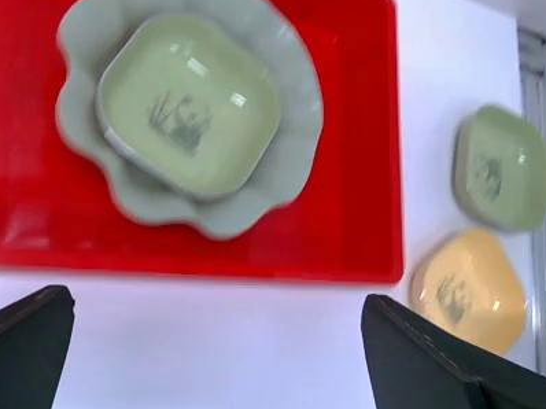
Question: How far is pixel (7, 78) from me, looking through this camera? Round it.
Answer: 42 cm.

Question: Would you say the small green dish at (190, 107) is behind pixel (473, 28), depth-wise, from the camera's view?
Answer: No.

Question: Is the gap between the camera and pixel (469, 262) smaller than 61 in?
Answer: Yes.

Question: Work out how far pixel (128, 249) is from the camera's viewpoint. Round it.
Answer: 45 cm.

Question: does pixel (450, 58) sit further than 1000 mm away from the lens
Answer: No.

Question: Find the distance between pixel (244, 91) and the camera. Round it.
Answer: 49 cm.

